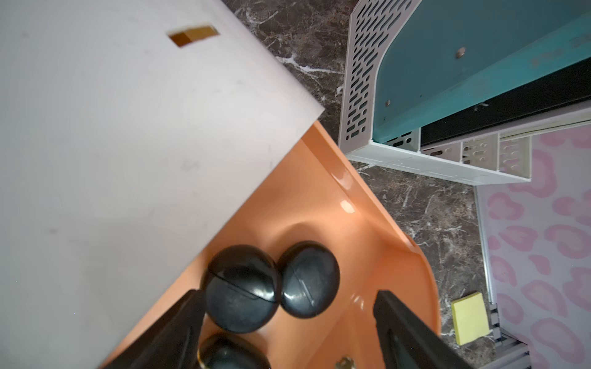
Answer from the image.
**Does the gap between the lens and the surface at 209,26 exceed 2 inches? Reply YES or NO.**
YES.

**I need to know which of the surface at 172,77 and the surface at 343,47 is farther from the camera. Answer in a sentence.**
Between the surface at 172,77 and the surface at 343,47, the more distant from the lens is the surface at 343,47.

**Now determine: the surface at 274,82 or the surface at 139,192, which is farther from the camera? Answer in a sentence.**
When the surface at 274,82 and the surface at 139,192 are compared by camera distance, the farther is the surface at 274,82.

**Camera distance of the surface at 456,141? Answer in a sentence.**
The surface at 456,141 sits 10.7 inches from the camera.

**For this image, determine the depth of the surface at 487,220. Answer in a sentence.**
From where the picture was taken, the surface at 487,220 is about 19.8 inches away.

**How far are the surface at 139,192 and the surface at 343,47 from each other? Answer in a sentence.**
A string stretched from the surface at 139,192 to the surface at 343,47 would measure 16.8 inches.

